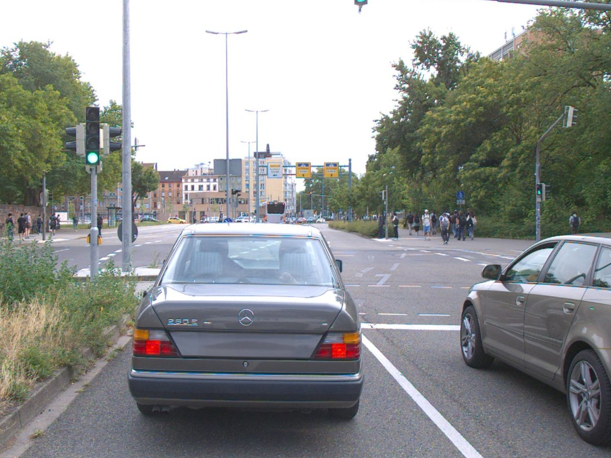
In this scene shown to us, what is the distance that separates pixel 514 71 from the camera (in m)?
45.0

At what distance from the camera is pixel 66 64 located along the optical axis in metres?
68.5

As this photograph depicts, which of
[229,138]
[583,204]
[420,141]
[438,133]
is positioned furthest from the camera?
[420,141]

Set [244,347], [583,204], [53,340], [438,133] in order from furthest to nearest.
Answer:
[438,133] > [583,204] > [53,340] > [244,347]

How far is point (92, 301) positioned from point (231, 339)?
11.6 ft

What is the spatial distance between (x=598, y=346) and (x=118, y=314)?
500cm

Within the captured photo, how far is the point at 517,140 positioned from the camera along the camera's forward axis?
2061 inches

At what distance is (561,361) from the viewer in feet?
18.8

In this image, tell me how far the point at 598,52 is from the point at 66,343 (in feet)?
127

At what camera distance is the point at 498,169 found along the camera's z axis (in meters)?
48.3

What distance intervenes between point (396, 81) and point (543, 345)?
6554 cm

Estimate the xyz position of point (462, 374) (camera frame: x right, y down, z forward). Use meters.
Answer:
(1.55, 1.37, 7.16)

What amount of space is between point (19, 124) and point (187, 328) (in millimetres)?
35318

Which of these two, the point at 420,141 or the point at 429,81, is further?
the point at 429,81

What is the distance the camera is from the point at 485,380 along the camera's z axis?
697cm

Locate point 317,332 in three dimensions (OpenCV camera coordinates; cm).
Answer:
(7, 61, 440)

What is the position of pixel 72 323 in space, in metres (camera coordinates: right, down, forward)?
(-2.39, 0.93, 7.20)

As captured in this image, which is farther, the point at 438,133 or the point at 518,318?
the point at 438,133

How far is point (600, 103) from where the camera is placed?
36.4 metres

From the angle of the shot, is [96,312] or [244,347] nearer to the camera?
[244,347]

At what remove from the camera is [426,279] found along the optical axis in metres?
18.0

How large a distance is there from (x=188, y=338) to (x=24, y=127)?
35.3m

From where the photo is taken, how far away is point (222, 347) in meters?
4.42
